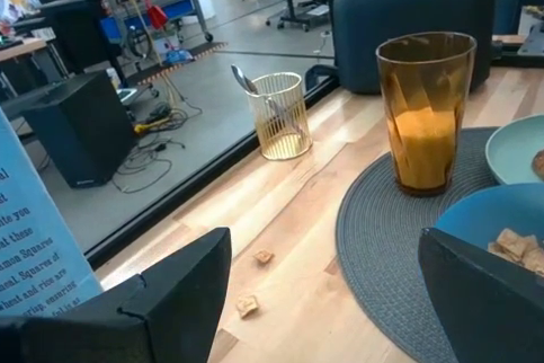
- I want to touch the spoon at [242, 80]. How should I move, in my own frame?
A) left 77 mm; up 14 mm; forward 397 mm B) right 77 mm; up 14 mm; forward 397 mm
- A)
